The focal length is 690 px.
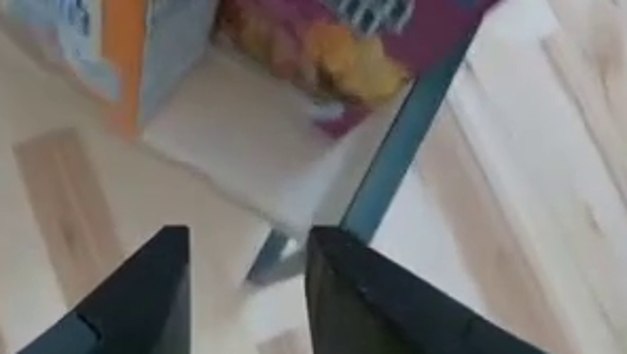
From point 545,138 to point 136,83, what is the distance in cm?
32.3

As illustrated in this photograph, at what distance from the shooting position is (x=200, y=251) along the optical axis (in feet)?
1.27

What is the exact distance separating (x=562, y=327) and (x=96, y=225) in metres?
0.27

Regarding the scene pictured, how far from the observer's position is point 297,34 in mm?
212

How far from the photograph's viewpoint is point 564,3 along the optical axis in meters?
0.48

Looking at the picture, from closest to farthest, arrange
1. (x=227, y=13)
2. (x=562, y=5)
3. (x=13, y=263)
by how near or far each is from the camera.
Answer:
1. (x=227, y=13)
2. (x=13, y=263)
3. (x=562, y=5)

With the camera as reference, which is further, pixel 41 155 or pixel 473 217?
pixel 473 217

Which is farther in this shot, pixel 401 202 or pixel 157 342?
pixel 401 202

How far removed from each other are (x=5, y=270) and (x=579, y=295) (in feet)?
1.08

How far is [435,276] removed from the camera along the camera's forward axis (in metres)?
0.42

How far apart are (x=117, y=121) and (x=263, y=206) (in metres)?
0.06

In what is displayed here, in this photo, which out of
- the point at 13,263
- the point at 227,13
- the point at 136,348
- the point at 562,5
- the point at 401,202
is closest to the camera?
the point at 136,348

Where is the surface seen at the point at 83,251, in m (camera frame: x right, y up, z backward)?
(-0.128, -0.041, -0.367)

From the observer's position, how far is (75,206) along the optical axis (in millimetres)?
371

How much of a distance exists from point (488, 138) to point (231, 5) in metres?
0.26

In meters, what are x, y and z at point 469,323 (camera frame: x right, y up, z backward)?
(0.016, -0.015, -0.077)

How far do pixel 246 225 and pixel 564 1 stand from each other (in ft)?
0.87

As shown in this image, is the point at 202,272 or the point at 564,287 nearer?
the point at 202,272

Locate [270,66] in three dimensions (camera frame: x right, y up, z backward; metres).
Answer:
(-0.016, 0.039, -0.240)

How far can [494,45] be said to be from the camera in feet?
1.52

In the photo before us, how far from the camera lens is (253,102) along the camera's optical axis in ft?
0.84

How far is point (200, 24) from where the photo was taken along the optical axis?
203 mm

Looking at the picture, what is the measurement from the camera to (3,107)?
37.0 cm
